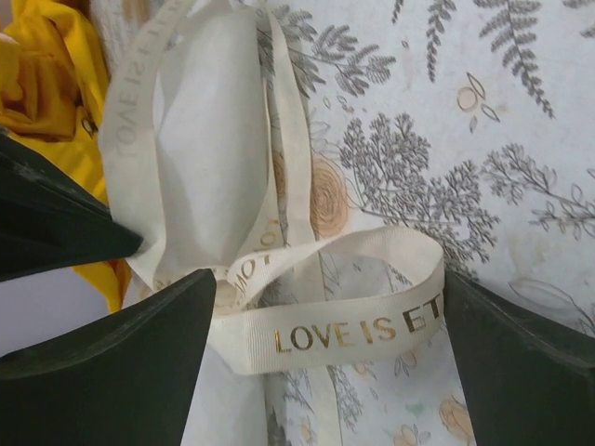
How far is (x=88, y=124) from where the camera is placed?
46.6 centimetres

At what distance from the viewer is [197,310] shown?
5.15 inches

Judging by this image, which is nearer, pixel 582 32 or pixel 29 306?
pixel 582 32

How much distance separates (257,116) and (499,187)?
0.443 feet

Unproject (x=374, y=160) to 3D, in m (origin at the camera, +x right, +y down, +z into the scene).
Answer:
(0.032, -0.026, 0.166)

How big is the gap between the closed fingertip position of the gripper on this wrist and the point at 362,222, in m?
0.040

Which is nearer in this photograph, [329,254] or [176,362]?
[176,362]

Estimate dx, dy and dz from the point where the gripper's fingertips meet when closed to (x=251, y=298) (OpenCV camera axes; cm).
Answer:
(-3.4, 1.4, 3.7)

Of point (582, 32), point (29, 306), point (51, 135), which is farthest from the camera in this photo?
point (29, 306)

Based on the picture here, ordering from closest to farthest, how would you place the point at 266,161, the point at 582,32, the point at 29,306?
1. the point at 582,32
2. the point at 266,161
3. the point at 29,306

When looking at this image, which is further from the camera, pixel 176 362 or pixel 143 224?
pixel 143 224

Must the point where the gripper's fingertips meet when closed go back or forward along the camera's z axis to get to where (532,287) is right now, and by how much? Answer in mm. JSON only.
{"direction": "back", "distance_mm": 28}

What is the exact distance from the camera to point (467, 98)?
12.6cm

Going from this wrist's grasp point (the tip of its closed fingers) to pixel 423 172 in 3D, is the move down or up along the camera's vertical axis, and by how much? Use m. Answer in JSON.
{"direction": "up", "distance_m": 0.039}

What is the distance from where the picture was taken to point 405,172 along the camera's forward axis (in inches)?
6.04

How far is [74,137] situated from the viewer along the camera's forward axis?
1.469 feet

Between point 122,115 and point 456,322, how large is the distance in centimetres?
18.4

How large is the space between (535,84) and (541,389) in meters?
0.083

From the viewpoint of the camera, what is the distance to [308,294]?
0.711 feet

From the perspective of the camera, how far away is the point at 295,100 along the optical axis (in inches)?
7.90

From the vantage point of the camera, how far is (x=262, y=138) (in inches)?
8.67

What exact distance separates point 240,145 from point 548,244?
0.500ft

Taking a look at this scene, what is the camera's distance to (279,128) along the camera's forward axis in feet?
0.714

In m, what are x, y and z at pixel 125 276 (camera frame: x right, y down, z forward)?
(-0.218, 0.069, 0.534)

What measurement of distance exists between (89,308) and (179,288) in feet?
2.597

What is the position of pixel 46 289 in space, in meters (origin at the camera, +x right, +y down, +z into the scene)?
(-0.439, 0.117, 0.745)

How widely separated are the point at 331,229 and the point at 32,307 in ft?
2.429
